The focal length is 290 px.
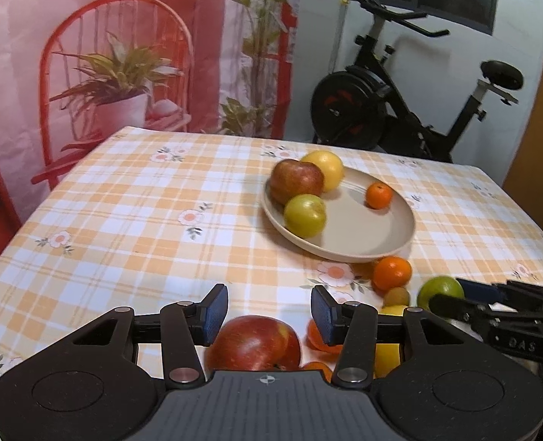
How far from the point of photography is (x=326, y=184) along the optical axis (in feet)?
1.232

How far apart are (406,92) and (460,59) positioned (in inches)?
15.51

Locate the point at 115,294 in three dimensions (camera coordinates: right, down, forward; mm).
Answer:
(-147, 70, 234)

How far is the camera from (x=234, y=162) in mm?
458

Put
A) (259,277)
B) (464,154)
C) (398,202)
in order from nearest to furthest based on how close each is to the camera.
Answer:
1. (259,277)
2. (398,202)
3. (464,154)

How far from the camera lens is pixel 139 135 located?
1.733 ft

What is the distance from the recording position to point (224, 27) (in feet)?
2.219

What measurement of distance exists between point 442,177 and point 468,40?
1.134 m

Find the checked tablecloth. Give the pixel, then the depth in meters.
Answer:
(140, 232), 0.303 meters

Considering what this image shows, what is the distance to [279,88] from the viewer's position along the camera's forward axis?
101.1 centimetres

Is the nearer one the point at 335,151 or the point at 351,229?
the point at 351,229

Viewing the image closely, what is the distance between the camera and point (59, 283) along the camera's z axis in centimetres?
22.9

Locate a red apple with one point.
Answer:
(254, 341)

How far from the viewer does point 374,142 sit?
4.528ft

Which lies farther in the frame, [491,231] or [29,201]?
[29,201]

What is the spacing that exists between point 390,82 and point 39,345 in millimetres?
1491

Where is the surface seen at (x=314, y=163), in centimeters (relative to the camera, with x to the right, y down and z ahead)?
(5.6, -7.5, 36.9)

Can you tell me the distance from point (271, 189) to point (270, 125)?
0.807 meters

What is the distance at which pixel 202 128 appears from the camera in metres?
0.824
